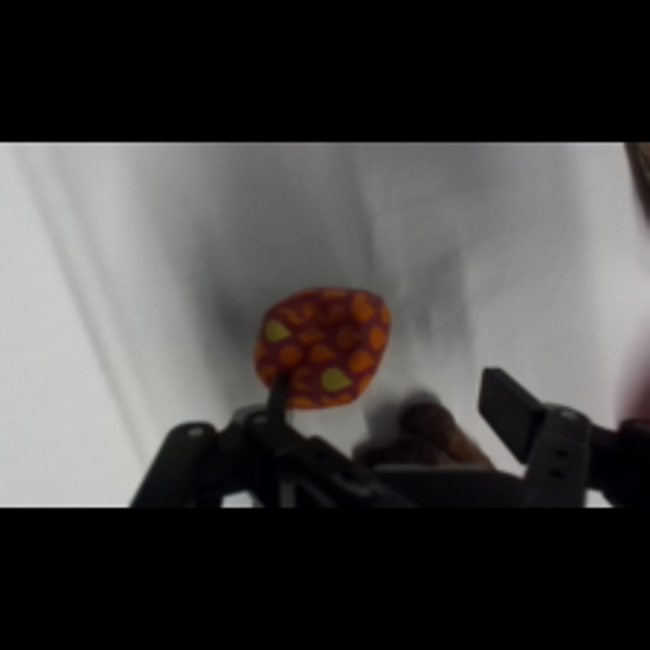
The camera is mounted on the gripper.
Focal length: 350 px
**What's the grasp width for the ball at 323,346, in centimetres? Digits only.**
5.9

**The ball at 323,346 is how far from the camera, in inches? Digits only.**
6.3

